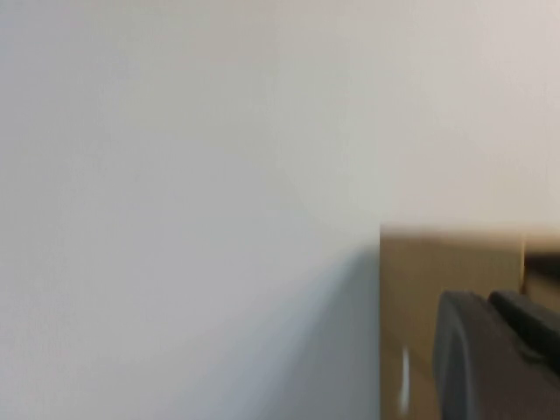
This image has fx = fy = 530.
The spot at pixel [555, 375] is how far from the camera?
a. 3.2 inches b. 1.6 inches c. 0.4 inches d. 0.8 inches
a. 3.2 inches
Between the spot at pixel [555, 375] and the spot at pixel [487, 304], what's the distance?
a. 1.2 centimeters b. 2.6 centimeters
b. 2.6 centimeters
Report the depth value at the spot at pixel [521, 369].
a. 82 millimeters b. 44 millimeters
a. 82 millimeters
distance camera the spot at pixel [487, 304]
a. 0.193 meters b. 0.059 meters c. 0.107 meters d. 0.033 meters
c. 0.107 meters
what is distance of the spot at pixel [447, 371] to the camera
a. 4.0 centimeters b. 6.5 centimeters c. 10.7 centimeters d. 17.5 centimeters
c. 10.7 centimeters
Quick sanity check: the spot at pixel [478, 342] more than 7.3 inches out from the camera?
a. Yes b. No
b. No
